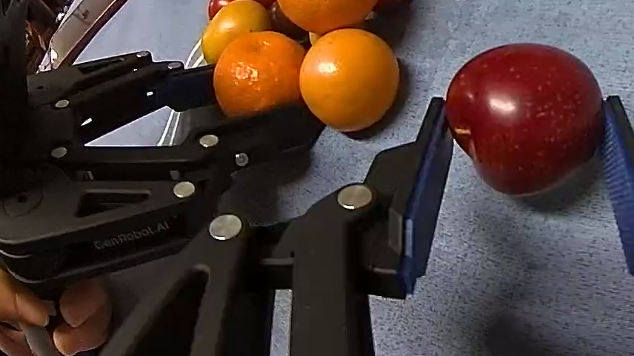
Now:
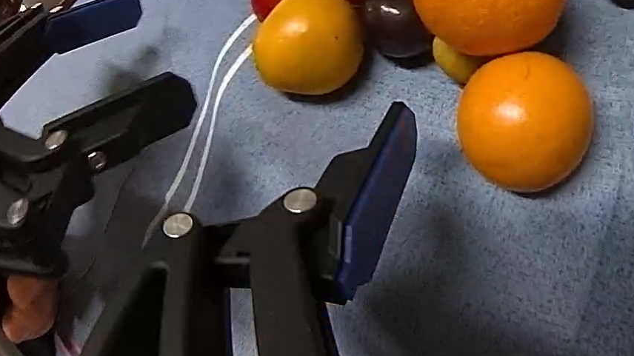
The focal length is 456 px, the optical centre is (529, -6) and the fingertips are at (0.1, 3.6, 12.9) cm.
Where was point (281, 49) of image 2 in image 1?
[215, 42]
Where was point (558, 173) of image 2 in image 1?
[357, 114]
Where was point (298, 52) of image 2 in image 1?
[224, 42]
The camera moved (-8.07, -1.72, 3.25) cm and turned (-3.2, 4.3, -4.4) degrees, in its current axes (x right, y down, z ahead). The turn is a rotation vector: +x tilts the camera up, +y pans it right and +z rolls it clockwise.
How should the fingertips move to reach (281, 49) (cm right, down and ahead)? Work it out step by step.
Same point in image 1: (215, 42)
Lens distortion: too large to triangulate
Depth ≈ 13.2 cm
Right of the camera ≈ -8.1 cm
Down from the camera ≈ 1.8 cm
Offset = (right, down, depth) - fingertips = (-8.1, 1.8, 13.2) - (0.1, 3.6, 12.9) = (-8.2, -1.8, 0.3) cm
Would the fingertips close on that exact spot? no
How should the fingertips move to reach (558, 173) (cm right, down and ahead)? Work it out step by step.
Same point in image 1: (357, 114)
Lens distortion: too large to triangulate
Depth ≈ 11.0 cm
Right of the camera ≈ 0.7 cm
Down from the camera ≈ 4.6 cm
Offset = (right, down, depth) - fingertips = (0.7, 4.6, 11.0) - (0.1, 3.6, 12.9) = (0.6, 1.0, -1.9) cm
Would the fingertips close on that exact spot? yes
